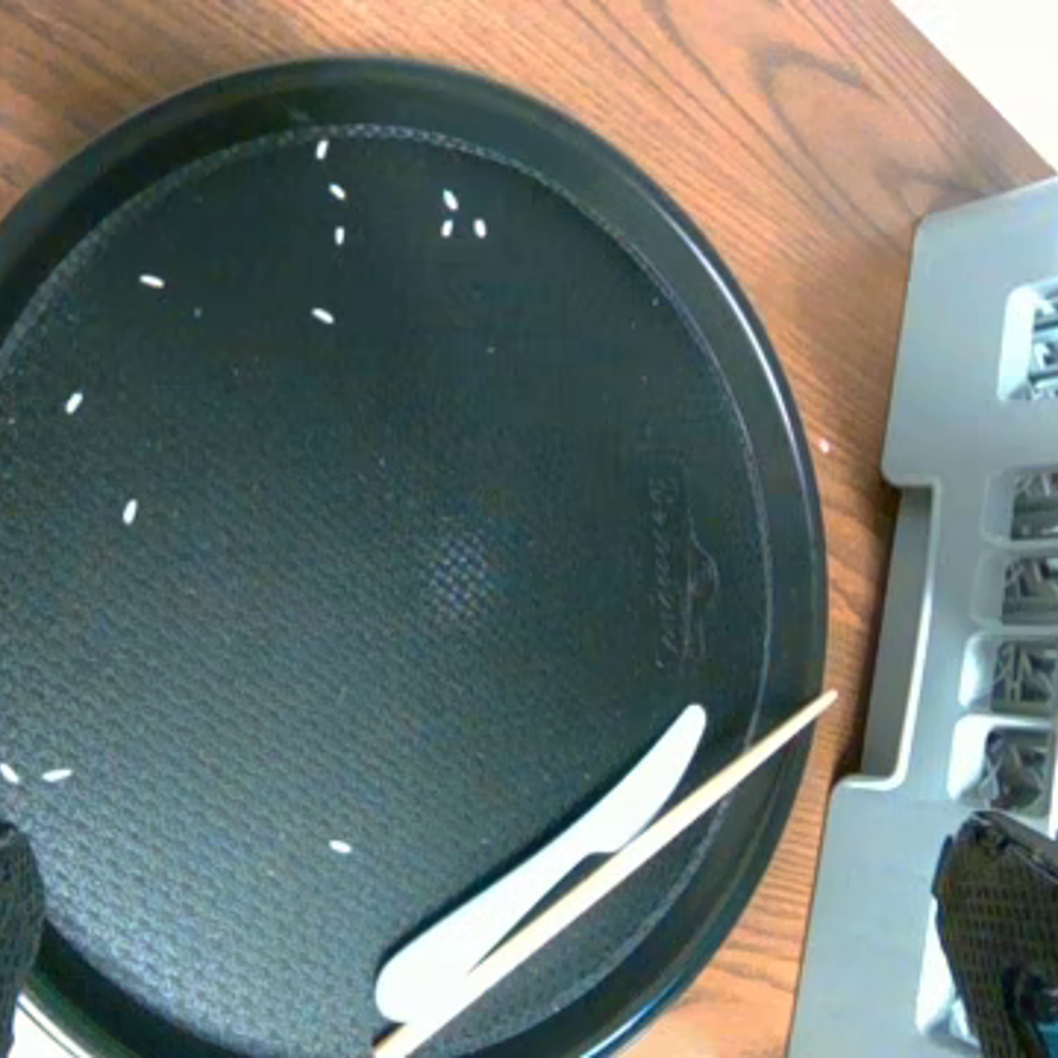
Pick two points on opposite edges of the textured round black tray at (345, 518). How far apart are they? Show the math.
Physical span ~ 26.9 cm
Opposite edges: (30, 196), (540, 839)
Apparent span = sqrt((540 - 30)**2 + (839 - 196)**2) = 821 px
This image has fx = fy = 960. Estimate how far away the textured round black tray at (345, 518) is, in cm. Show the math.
Depth = focal length * physical span / apparent span = 960 * 26.9 / 821 = 31.5 cm
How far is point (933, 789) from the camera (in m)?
0.42
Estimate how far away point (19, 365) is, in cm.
26.9
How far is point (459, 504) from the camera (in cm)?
34.6
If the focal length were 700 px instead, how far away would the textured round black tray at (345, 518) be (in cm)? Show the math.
Depth = focal length * physical span / apparent span = 700 * 26.9 / 821 = 22.9 cm
